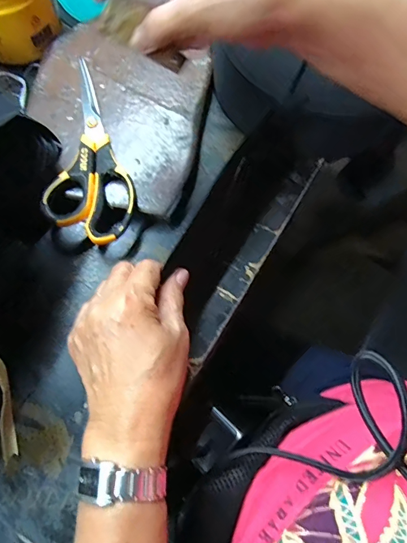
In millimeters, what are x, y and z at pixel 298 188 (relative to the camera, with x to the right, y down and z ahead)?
(92, -82, 403)

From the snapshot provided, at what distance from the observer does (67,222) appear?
34.1cm

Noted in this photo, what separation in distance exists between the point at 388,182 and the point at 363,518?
33.83 inches

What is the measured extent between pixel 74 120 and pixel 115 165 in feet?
0.238

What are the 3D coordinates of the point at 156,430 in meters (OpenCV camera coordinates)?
(-0.029, 0.097, 0.250)

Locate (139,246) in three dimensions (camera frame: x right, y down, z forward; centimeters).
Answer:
(-6.1, -2.3, 37.4)

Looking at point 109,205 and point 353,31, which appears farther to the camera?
point 109,205

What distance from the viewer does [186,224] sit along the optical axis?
382 mm

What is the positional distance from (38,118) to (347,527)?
0.406 meters

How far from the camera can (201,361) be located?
0.342m

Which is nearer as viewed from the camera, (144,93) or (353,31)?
(353,31)

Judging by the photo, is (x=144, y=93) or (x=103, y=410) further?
(x=144, y=93)

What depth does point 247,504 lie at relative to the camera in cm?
31.3

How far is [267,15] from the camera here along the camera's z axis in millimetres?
243

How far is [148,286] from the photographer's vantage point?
27.7 centimetres

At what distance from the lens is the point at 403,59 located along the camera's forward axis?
25.6cm

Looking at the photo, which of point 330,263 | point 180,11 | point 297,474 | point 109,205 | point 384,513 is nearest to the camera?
point 384,513

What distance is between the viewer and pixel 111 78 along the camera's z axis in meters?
0.405

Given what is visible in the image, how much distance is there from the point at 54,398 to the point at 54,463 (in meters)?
0.048

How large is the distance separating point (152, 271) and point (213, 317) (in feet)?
0.295

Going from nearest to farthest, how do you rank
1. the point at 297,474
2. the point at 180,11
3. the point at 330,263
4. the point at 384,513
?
the point at 384,513, the point at 180,11, the point at 297,474, the point at 330,263

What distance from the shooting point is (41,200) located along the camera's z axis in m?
0.343

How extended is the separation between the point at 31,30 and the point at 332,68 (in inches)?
11.89
